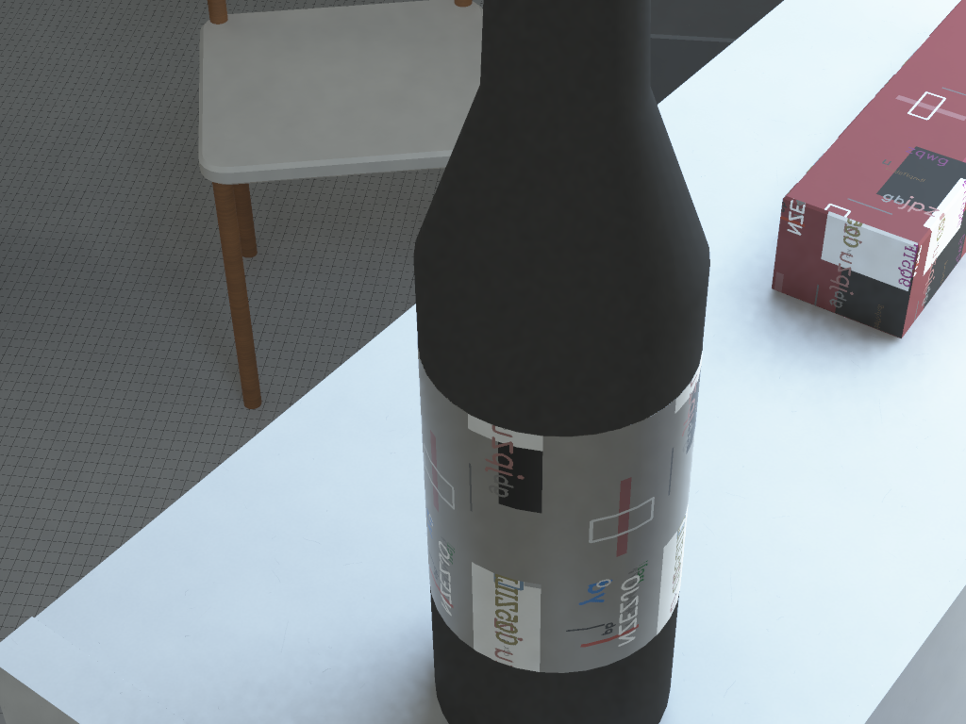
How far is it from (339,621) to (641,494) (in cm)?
12.6

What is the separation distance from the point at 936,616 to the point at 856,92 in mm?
248

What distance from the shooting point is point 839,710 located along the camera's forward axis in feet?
1.442

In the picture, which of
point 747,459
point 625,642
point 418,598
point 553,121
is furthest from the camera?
point 747,459

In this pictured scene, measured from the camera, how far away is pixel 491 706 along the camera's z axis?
1.361 feet

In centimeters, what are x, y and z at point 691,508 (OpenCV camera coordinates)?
(5.8, 4.1, 49.2)

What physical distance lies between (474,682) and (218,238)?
2.702m

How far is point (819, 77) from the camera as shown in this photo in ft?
2.143

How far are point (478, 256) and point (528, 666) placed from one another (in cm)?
11.2

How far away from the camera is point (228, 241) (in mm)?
2515

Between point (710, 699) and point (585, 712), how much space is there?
0.047 metres

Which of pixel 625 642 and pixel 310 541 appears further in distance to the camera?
pixel 310 541

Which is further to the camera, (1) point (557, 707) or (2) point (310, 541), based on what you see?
(2) point (310, 541)

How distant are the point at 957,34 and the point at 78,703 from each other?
1.209 feet

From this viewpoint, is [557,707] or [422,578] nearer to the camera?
[557,707]

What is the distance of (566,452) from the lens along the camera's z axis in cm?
35.2

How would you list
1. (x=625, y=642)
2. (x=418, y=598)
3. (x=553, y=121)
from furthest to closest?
(x=418, y=598) → (x=625, y=642) → (x=553, y=121)

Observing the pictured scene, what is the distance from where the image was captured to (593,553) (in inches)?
14.71

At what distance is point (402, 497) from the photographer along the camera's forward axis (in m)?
0.496

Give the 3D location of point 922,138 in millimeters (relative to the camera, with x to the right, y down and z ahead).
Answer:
(139, -71, 559)

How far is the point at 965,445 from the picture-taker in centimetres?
50.9

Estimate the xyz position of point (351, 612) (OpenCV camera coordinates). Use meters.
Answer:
(-0.035, 0.066, 0.465)

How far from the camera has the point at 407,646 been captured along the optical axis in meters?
0.457
